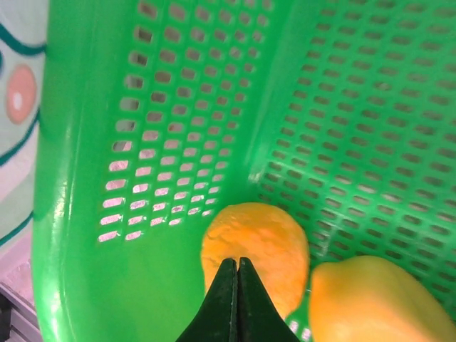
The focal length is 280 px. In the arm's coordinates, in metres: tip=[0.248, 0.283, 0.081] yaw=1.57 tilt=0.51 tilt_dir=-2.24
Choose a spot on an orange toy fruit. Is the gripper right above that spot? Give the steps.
Orange toy fruit: pixel (258, 231)
Spot straight below the gripper: (265, 240)
Gap right in the image ≈ -0.003 m
Gap up in the image ≈ 0.002 m
Image right, in the arm's axes = (cos(yaw), sin(yaw)) = (cos(1.57), sin(1.57)) = (0.001, 1.000)
Image up, in the arm's axes = (-sin(yaw), cos(yaw)) = (-1.000, 0.001)
Move = gap right * image right + gap up * image up = -0.003 * (0.001, 1.000) + 0.002 * (-1.000, 0.001) = (-0.002, -0.003) m
Target = tip + move = (0.248, 0.283) + (-0.002, -0.003) = (0.246, 0.280) m
Distance to move = sqrt((-0.002)^2 + (-0.003)^2) = 0.004 m
Lined up (within 0.02 m)? 0.004 < 0.02, so yes
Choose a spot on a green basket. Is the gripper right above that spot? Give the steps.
Green basket: pixel (189, 108)
Spot straight below the gripper: (265, 240)
Gap right in the image ≈ -0.030 m
Gap up in the image ≈ 0.057 m
Image right, in the arm's axes = (cos(yaw), sin(yaw)) = (cos(1.57), sin(1.57)) = (0.001, 1.000)
Image up, in the arm's axes = (-sin(yaw), cos(yaw)) = (-1.000, 0.001)
Move = gap right * image right + gap up * image up = -0.030 * (0.001, 1.000) + 0.057 * (-1.000, 0.001) = (-0.057, -0.030) m
Target = tip + move = (0.248, 0.283) + (-0.057, -0.030) = (0.191, 0.253) m
Distance to move = sqrt((-0.057)^2 + (-0.030)^2) = 0.064 m
Lined up (within 0.02 m)? 0.064 >= 0.02, so no
